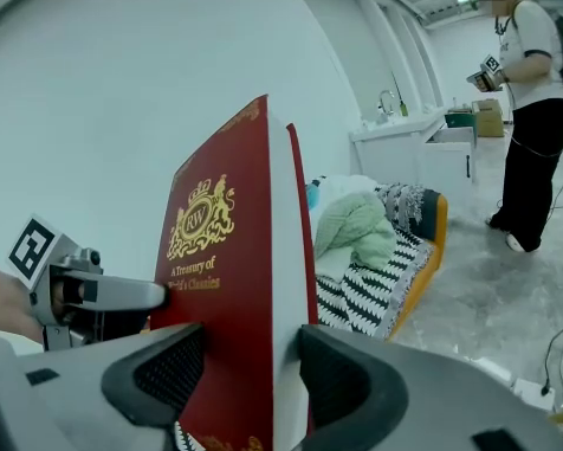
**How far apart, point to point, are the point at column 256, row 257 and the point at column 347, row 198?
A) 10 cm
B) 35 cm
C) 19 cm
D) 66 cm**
D)

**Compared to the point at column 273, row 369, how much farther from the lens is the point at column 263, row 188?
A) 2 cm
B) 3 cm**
B)

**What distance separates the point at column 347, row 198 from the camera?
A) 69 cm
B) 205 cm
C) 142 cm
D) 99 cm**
A)

